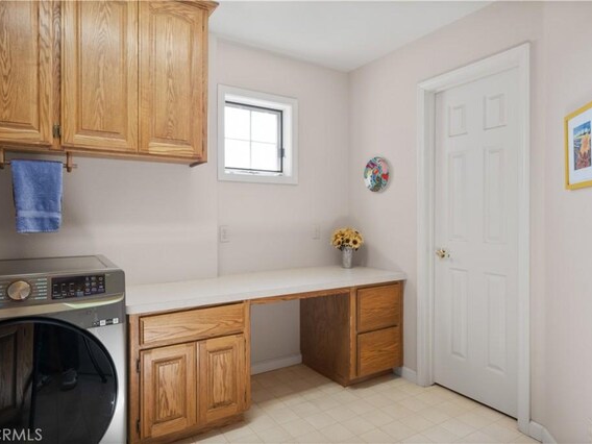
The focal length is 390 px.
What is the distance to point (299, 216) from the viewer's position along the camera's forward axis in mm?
3184

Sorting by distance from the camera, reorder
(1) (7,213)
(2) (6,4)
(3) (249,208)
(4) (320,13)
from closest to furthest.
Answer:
(2) (6,4)
(1) (7,213)
(4) (320,13)
(3) (249,208)

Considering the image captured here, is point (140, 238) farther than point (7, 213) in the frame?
Yes

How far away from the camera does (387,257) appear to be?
10.1 feet

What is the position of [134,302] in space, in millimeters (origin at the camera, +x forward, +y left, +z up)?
(1924, 804, -403)

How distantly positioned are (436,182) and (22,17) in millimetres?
2554

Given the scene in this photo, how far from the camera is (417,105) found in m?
2.79

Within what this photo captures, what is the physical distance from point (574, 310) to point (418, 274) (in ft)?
3.53

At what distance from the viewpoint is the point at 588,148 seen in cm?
165

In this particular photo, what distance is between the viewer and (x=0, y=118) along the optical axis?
172cm

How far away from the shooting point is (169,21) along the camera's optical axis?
2.15 meters

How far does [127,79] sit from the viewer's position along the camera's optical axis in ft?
6.62

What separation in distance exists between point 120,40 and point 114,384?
1.70m

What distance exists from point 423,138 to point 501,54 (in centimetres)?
68

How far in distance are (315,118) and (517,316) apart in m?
2.06

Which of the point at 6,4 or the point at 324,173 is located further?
the point at 324,173

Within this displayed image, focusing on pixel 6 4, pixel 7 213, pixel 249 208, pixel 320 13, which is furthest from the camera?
pixel 249 208

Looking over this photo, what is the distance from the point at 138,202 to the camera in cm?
243

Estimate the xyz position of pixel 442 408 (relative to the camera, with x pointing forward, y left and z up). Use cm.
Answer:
(246, -92, -118)

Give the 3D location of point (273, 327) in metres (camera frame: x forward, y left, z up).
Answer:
(3.11, 0.18, -0.85)

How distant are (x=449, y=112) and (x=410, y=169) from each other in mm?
465

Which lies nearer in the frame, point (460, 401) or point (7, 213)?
point (7, 213)

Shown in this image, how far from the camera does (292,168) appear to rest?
3.14 meters
